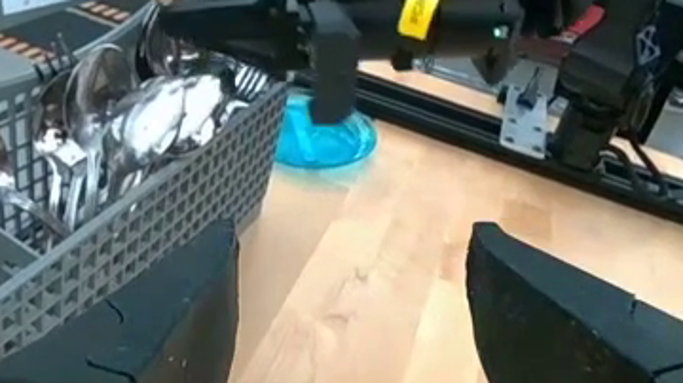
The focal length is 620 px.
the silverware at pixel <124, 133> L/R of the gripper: Left
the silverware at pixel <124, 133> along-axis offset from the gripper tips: 22.0 cm
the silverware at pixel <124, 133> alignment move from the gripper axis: Left: 11.0 cm / down: 5.5 cm
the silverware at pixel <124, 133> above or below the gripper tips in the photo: Above
